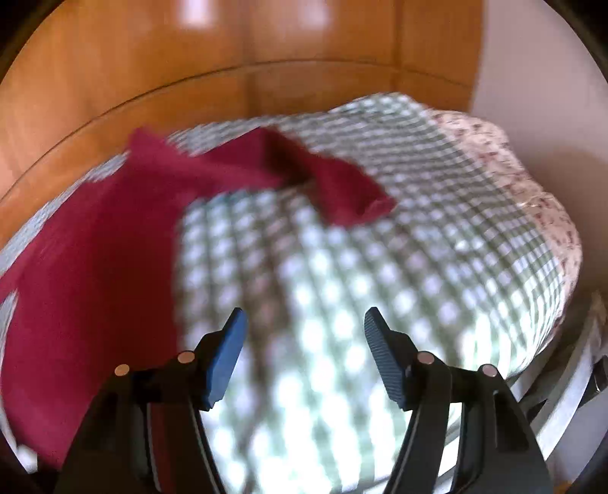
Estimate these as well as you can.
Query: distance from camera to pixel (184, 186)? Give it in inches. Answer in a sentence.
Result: Pixel (184, 186) sits 12 in from the camera.
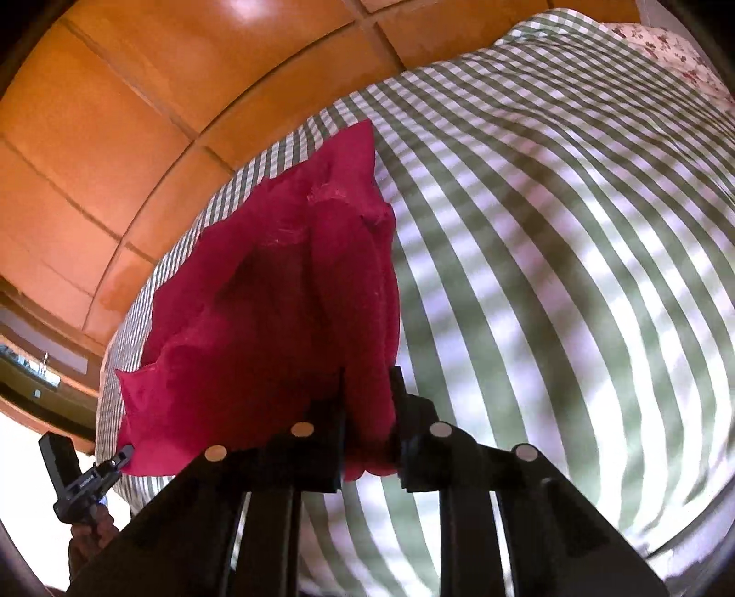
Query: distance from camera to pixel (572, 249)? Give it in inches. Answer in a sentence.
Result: Pixel (572, 249) sits 4 in from the camera.
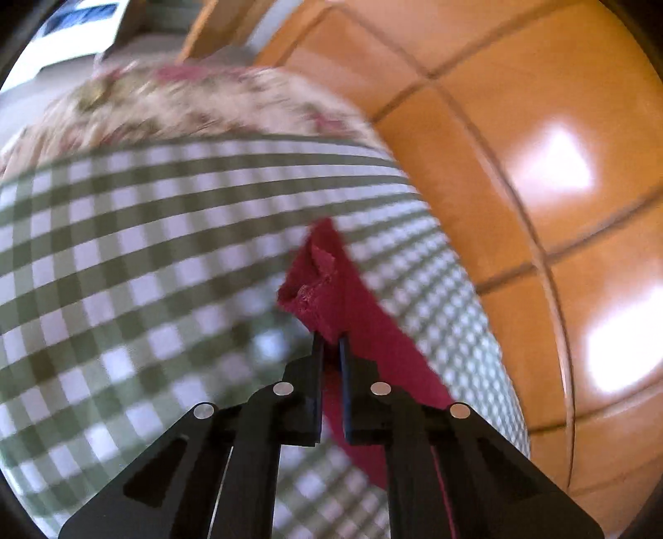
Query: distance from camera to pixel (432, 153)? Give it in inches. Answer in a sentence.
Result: Pixel (432, 153) sits 17 in from the camera.
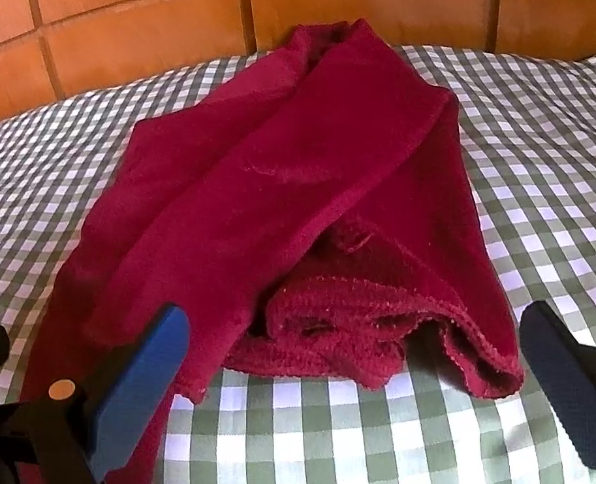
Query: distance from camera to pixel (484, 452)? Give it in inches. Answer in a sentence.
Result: Pixel (484, 452) sits 7 in from the camera.
